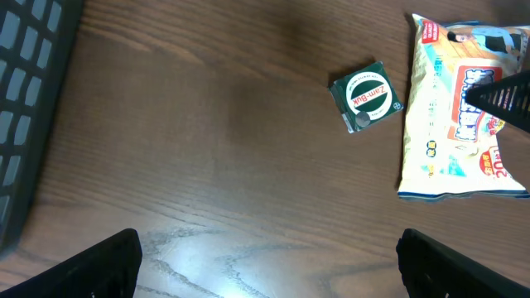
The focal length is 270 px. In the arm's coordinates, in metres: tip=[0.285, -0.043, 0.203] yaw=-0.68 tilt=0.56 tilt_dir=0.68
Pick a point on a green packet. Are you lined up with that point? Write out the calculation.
Green packet: pixel (363, 92)
Going straight down, the gripper lands at: (241, 196)
Offset right in the image: about 0.134 m
Offset up in the image: about 0.120 m
Image right, in the arm's axes = (cos(yaw), sin(yaw)) = (cos(-0.68), sin(-0.68)) = (0.778, -0.629)
Image up, in the arm's axes = (-sin(yaw), cos(yaw)) = (0.629, 0.778)
Move = offset right * image right + offset up * image up = 0.134 * (0.778, -0.629) + 0.120 * (0.629, 0.778) = (0.180, 0.009) m
Goal = tip + move = (0.285, -0.043) + (0.180, 0.009) = (0.465, -0.034) m
Length of the move = sqrt(0.180^2 + 0.009^2) = 0.180 m
Lined up (within 0.02 m)? 0.180 >= 0.02, so no
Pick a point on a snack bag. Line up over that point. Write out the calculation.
Snack bag: pixel (469, 54)
Going straight down, the gripper lands at: (241, 196)
Offset right in the image: about 0.241 m
Offset up in the image: about 0.159 m
Image right, in the arm's axes = (cos(yaw), sin(yaw)) = (cos(-0.68), sin(-0.68)) = (0.778, -0.629)
Image up, in the arm's axes = (-sin(yaw), cos(yaw)) = (0.629, 0.778)
Move = offset right * image right + offset up * image up = 0.241 * (0.778, -0.629) + 0.159 * (0.629, 0.778) = (0.288, -0.028) m
Goal = tip + move = (0.285, -0.043) + (0.288, -0.028) = (0.573, -0.071) m
Length of the move = sqrt(0.288^2 + (-0.028)^2) = 0.289 m
Lined up to begin with (within 0.02 m)? 0.289 >= 0.02, so no
